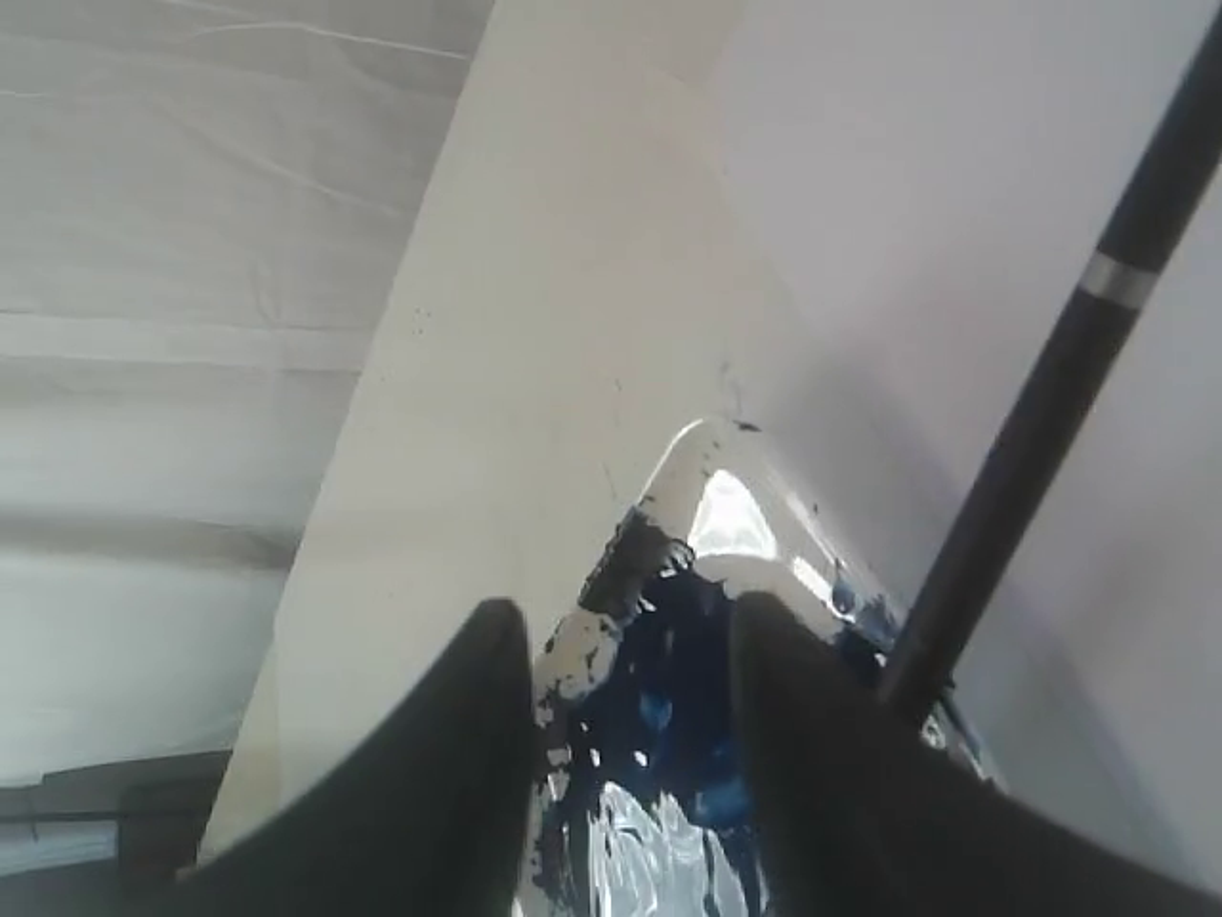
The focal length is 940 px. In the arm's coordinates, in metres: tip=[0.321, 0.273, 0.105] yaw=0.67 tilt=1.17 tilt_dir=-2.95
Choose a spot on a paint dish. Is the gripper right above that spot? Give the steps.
Paint dish: at (642, 831)
Going straight down, the gripper lands at: (1151, 643)
Offset right in the picture ≈ -0.170 m
Offset up in the picture ≈ -0.085 m
Picture right, in the arm's axes = (cos(yaw), sin(yaw)) = (cos(0.67), sin(0.67)) = (0.784, 0.621)
Picture up, in the arm's axes = (-sin(yaw), cos(yaw)) = (-0.621, 0.784)
Move = offset right × picture right + offset up × picture up = -0.170 × (0.784, 0.621) + (-0.085) × (-0.621, 0.784) = (-0.080, -0.172) m
Goal = tip + move = (0.321, 0.273) + (-0.080, -0.172) = (0.241, 0.101) m
Distance to move = √((-0.080)² + (-0.172)²) = 0.190 m
Lined up (within 0.02 m)? 0.190 ≥ 0.02, so no
